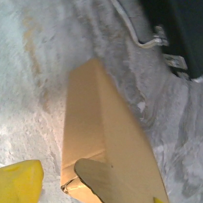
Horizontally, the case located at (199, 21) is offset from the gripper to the right.
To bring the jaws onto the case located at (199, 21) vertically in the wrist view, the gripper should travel 5.5 cm up.
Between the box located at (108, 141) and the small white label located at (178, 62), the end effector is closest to the box.
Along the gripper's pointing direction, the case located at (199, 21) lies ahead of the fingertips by 22.7 cm.
